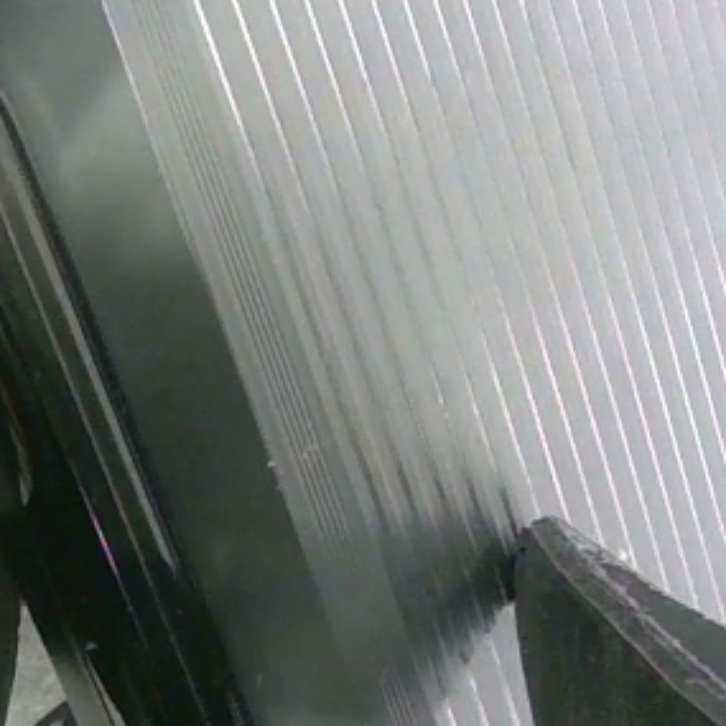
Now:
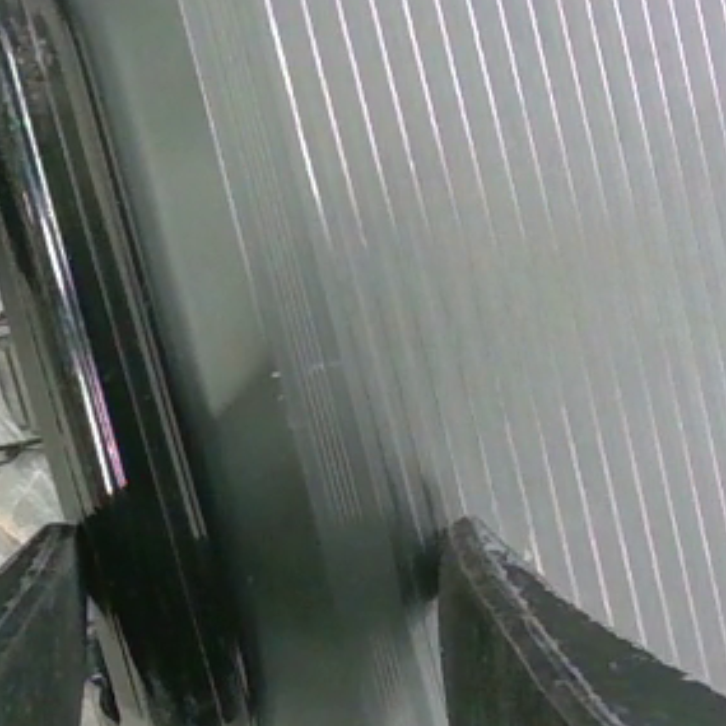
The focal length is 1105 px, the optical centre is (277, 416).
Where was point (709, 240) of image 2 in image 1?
[657, 242]
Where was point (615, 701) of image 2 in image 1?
on the gripper
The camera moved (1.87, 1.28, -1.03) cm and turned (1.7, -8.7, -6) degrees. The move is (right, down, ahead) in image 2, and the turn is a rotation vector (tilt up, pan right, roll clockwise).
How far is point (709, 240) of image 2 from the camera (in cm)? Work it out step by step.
In image 1: (657, 242)
Lens distortion: small
With the camera's turn undone = (657, 242) rotated by (-1.7, 8.7, 6) degrees = (870, 317)
Parallax in x = 870 - 709 = 161 px
Pixels from centre = 870 - 277 = 593 px
Depth = (focal length × move right - pixels from centre × move ahead) / parallax = (1105 × 1.87 - 593 × (-1.03)) / 161 = (2066.35 - (-610.79)) / 161 = 2677.14 / 161 = 16.6 cm
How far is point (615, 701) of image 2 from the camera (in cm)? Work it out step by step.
In image 1: it moves with the camera, so can't triangulate
Estimated depth ≈ 8.4 cm
